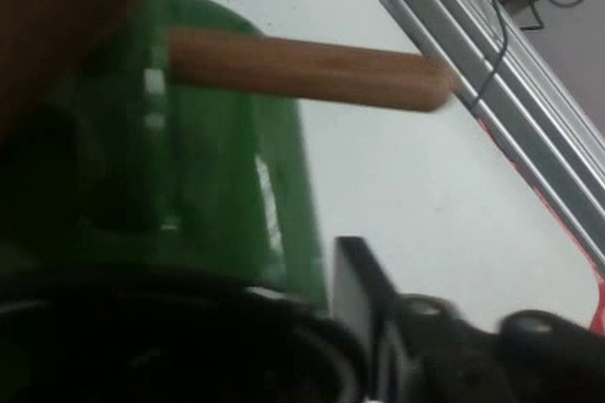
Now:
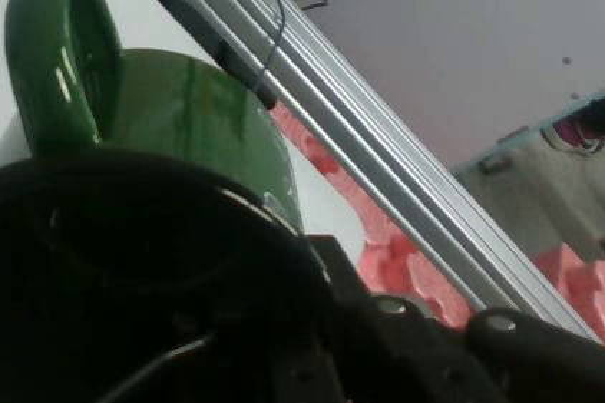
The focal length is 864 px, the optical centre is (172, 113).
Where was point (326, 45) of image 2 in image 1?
[548, 73]
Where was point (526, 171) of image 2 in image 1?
out of view
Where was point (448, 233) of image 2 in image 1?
out of view
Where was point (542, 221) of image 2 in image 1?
out of view
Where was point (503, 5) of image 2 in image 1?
out of view
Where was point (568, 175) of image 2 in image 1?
out of view
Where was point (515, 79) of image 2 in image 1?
out of view
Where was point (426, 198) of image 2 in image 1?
out of view
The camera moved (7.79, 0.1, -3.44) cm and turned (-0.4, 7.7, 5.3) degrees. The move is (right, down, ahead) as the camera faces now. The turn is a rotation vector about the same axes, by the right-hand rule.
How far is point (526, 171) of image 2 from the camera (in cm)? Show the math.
Match in image 1: out of view, so can't triangulate
Depth by eye ≈ 257.8 cm
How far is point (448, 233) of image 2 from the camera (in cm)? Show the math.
Match in image 1: out of view, so can't triangulate
Depth by eye ≈ 92.9 cm
